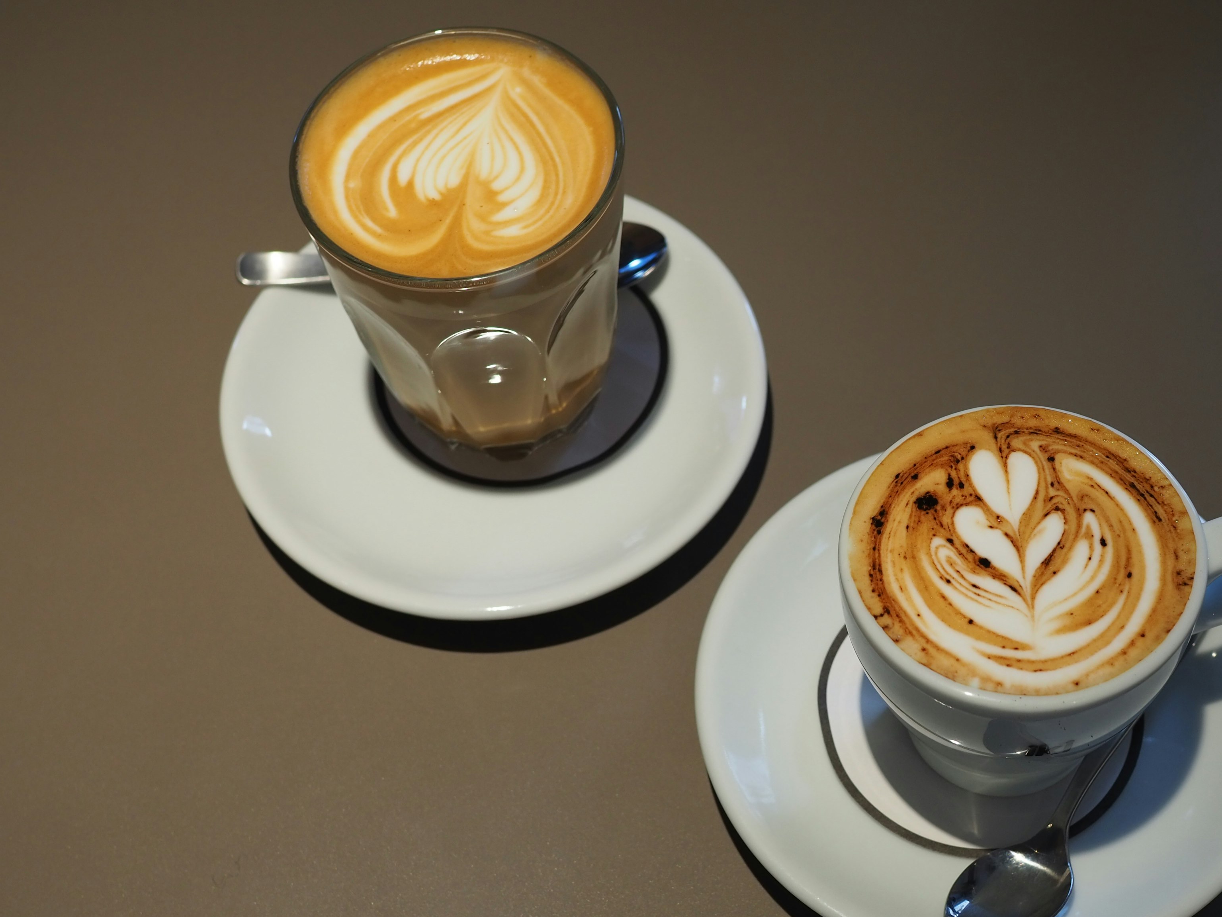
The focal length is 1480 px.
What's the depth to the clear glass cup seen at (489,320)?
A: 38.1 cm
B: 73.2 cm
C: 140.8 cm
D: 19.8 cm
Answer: A
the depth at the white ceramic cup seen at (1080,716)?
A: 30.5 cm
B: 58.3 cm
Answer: A
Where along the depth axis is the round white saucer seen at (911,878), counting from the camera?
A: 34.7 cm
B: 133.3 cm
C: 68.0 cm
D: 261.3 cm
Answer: A
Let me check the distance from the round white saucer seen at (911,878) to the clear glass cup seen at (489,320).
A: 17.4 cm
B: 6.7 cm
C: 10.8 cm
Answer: A
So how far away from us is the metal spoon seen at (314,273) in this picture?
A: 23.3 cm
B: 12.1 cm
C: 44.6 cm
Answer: C
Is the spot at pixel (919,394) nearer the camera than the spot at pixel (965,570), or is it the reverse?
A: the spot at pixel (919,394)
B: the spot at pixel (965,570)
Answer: B
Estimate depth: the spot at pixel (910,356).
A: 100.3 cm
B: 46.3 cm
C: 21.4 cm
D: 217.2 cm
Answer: B
